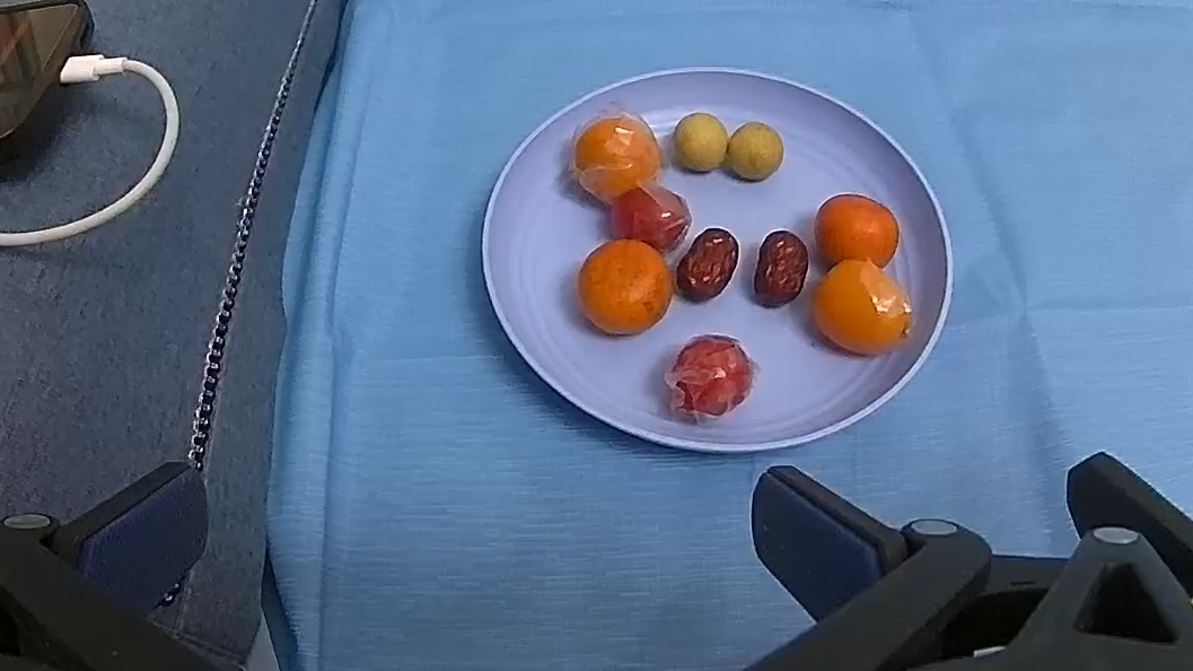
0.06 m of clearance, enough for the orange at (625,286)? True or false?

true

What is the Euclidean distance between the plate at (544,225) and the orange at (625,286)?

0.060 m

